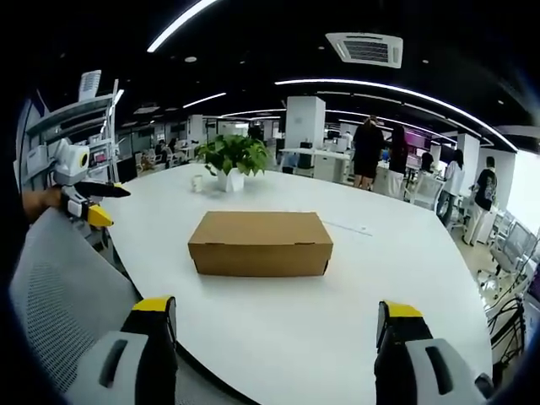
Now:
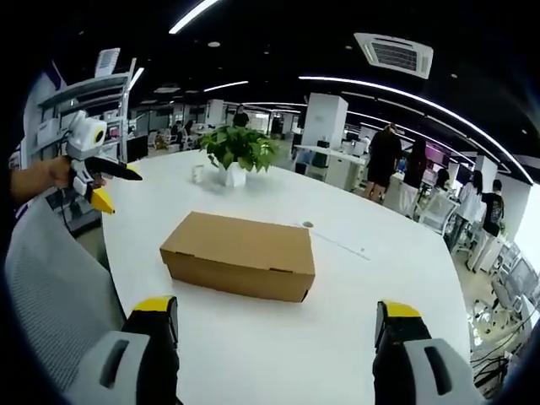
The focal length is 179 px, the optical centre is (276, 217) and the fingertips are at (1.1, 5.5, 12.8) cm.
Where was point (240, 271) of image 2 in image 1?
[267, 252]
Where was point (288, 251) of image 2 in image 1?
[304, 229]
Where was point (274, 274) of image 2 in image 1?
[298, 249]
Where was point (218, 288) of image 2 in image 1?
[244, 274]
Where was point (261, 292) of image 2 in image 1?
[286, 270]
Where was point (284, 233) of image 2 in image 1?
[297, 217]
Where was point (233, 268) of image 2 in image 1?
[260, 250]
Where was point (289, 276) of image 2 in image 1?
[311, 249]
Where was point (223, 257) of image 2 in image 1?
[250, 241]
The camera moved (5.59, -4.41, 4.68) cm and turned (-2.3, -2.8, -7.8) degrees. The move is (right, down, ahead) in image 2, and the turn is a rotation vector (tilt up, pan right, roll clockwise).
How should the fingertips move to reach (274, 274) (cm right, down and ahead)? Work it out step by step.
Same point in image 1: (298, 249)
Lens distortion: small
Without the rotation = (298, 249) rotated by (2.3, 2.8, 7.8) degrees = (303, 245)
Shift in x = 303 − 274 = 29 px
Pixels from centre = 303 − 276 = 27 px
Depth = (focal length × move right − pixels from centre × move ahead) ÷ shift = (179 × 5.59 − 27 × 4.68) ÷ 29 = (1000.61 − 126.36) ÷ 29 = 874.25 ÷ 29 = 30.1 cm
Right of the camera ≈ -0.3 cm
Down from the camera ≈ 9.9 cm
Offset = (right, down, depth) − fingertips = (-0.3, 9.9, 30.1) − (1.1, 5.5, 12.8) = (-1.4, 4.4, 17.3) cm
Between the fingers? no
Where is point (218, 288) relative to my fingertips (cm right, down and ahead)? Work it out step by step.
Same point in image 1: (244, 274)
Lens distortion: too large to triangulate
Estimated depth ≈ 33.2 cm
Right of the camera ≈ -11.9 cm
Down from the camera ≈ 14.4 cm
Offset = (right, down, depth) − fingertips = (-11.9, 14.4, 33.2) − (1.1, 5.5, 12.8) = (-13.0, 8.9, 20.4) cm
Between the fingers? no
